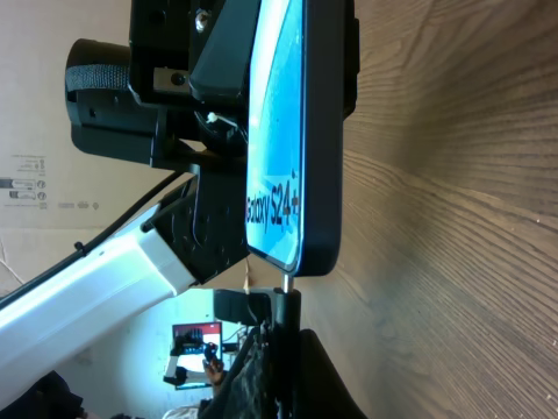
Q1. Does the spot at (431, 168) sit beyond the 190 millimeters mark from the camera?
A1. yes

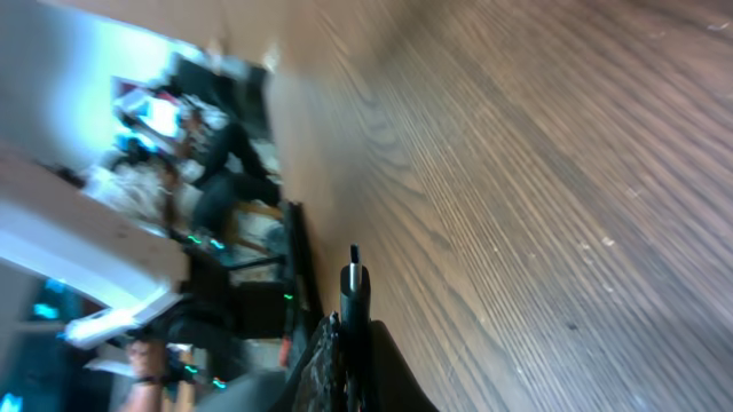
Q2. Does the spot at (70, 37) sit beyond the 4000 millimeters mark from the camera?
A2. no

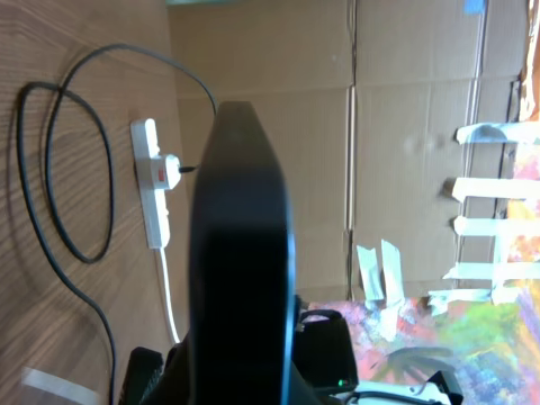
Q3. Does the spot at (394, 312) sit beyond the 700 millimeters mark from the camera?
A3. yes

